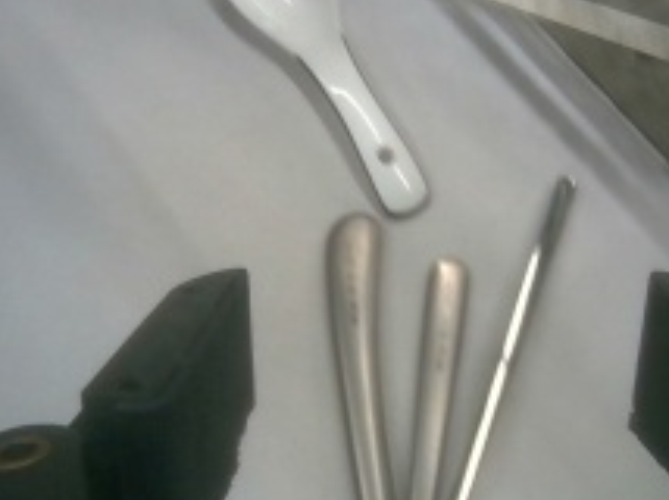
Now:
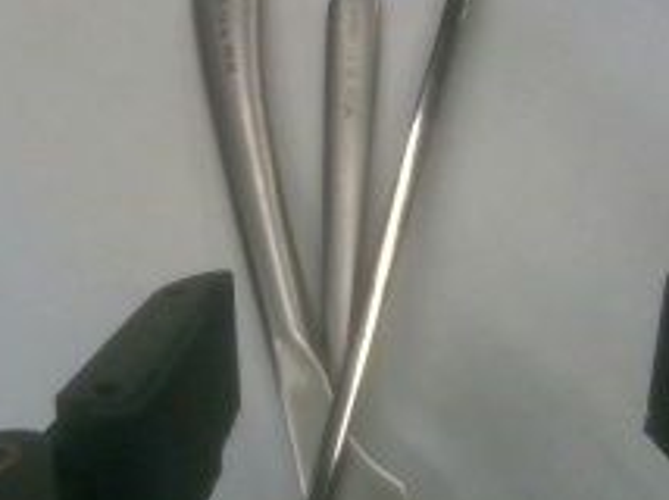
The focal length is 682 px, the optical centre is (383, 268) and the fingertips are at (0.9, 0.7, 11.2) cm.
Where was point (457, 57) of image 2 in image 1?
[525, 330]
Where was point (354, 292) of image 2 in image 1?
out of view
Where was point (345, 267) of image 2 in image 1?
[427, 493]
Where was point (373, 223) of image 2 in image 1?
[451, 459]
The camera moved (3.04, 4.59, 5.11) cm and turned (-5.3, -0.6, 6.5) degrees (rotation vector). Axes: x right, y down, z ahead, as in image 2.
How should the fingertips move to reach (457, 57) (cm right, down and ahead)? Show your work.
Same point in image 1: (525, 330)
Lens distortion: small
Corrected for the turn = (525, 330) rotated by (5.3, 0.6, -6.5) degrees = (535, 250)
Disparity in y = 250 - 57 = 193 px
Pixels from centre = 250 - 268 = -18 px
Depth = (focal length · move down - pixels from centre · move ahead) / disparity = (682 · 4.59 - (-18) · 5.11) / 193 = (3130.38 - (-91.98)) / 193 = 3222.36 / 193 = 16.7 cm
Right of the camera = (x - centre x) · depth / focal length = (457 - 383) · 16.7 / 682 = 1.8 cm
Down from the camera = (y - centre y) · depth / focal length = (57 - 268) · 16.7 / 682 = -5.2 cm
From the fingertips = (right, down, depth) - fingertips = (1.8, -5.2, 16.7) - (0.9, 0.7, 11.2) = (0.9, -5.9, 5.5) cm
Would closing now pinch that exact spot? no
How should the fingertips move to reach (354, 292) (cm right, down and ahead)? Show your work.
Same point in image 1: out of view, so can't triangulate
Depth by eye ≈ 15.4 cm
Right of the camera = (x - centre x) · depth / focal length = (354 - 383) · 15.4 / 682 = -0.7 cm
Down from the camera = (y - centre y) · depth / focal length = (292 - 268) · 15.4 / 682 = 0.5 cm
From the fingertips = (right, down, depth) - fingertips = (-0.7, 0.5, 15.4) - (0.9, 0.7, 11.2) = (-1.6, -0.2, 4.2) cm
Would closing now pinch that exact spot? no
